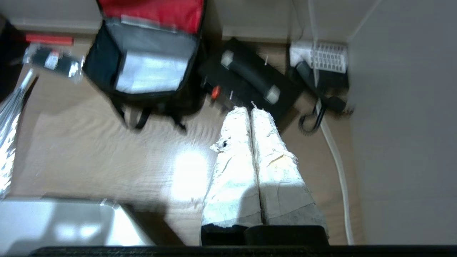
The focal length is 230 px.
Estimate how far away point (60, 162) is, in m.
0.70
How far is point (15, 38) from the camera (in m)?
0.79
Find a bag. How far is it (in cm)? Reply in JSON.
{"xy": [145, 57], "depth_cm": 79.9}
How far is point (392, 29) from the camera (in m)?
0.56
